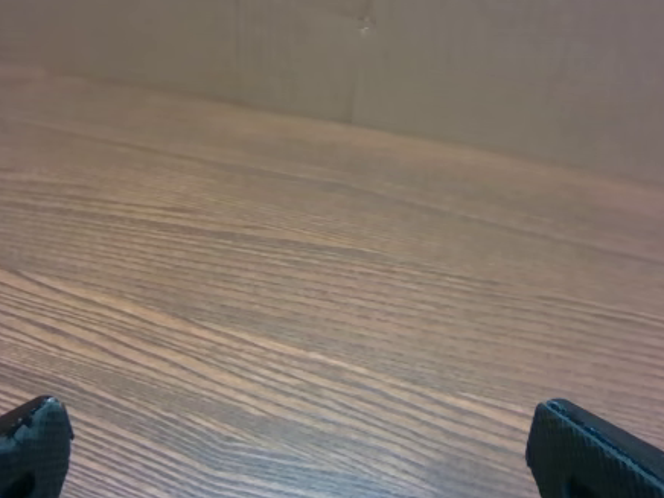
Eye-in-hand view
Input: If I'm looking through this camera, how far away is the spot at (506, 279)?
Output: 0.404 meters
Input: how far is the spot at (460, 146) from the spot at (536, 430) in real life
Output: 0.540 meters
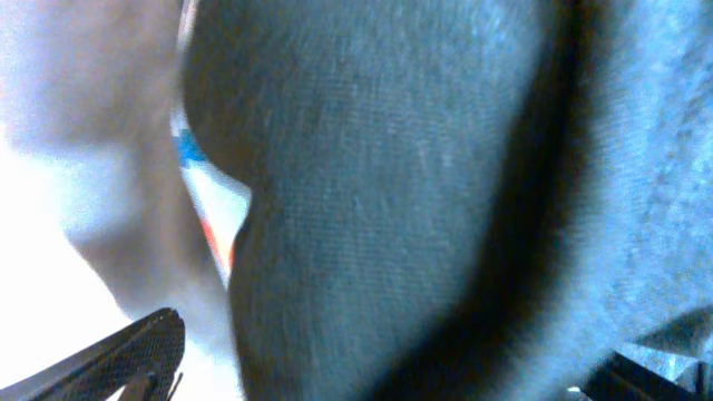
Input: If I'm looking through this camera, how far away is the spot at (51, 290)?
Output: 0.144 meters
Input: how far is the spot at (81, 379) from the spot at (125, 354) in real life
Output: 0.011 meters
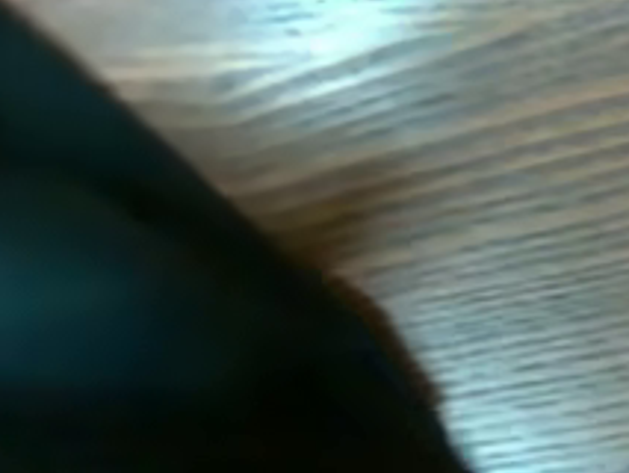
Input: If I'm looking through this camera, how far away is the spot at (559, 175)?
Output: 0.175 meters
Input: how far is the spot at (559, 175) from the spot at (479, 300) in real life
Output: 0.029 meters
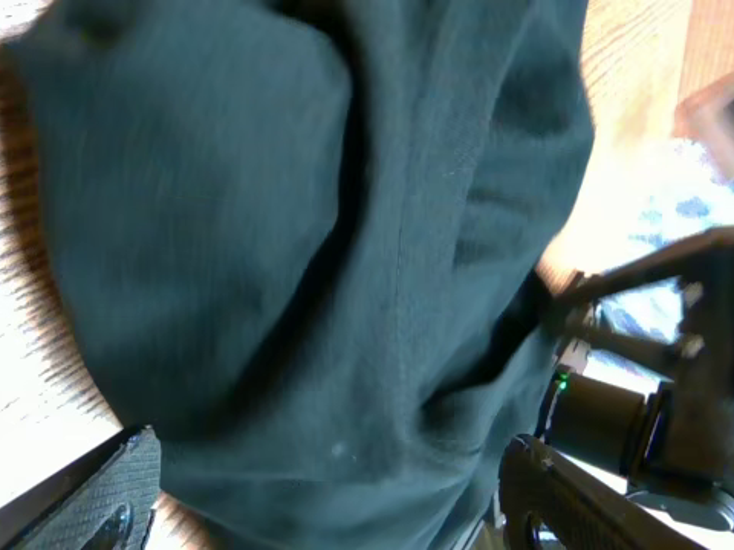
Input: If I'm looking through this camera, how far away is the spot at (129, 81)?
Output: 0.098 meters
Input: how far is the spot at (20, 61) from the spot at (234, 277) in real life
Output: 0.064 meters
